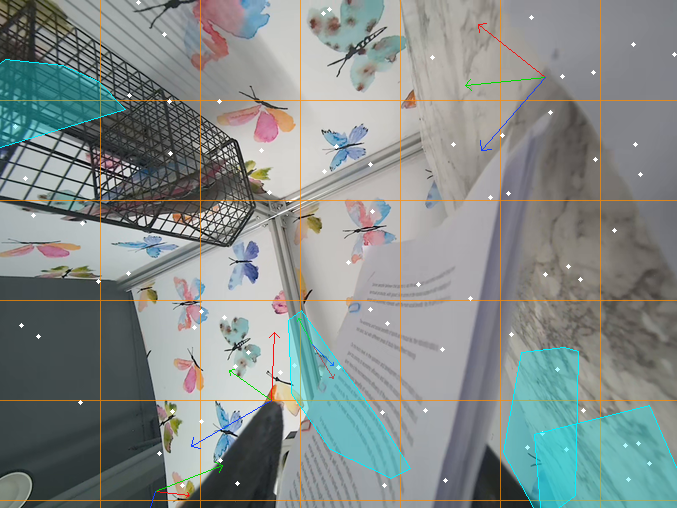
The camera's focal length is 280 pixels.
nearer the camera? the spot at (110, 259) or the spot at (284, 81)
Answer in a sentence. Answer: Of the spot at (110, 259) and the spot at (284, 81), nearest the camera position is the spot at (284, 81).
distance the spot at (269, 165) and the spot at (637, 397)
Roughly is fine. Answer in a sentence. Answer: Going straight from the spot at (269, 165) to the spot at (637, 397) covers 58 centimetres.
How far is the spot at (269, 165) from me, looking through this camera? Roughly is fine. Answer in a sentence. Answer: Measured from the camera, the spot at (269, 165) is 57 centimetres away.
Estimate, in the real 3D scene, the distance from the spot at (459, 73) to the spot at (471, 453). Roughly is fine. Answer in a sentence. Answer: A string stretched from the spot at (459, 73) to the spot at (471, 453) would measure 20 centimetres.
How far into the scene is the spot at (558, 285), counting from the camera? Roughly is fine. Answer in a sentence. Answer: Looking through the camera, the spot at (558, 285) is about 14 centimetres away.
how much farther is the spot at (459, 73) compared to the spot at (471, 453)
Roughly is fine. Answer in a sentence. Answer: The spot at (459, 73) is more remote from the camera than the spot at (471, 453) by 11 centimetres.
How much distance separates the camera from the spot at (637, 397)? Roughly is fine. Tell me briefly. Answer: The depth of the spot at (637, 397) is 10 centimetres.
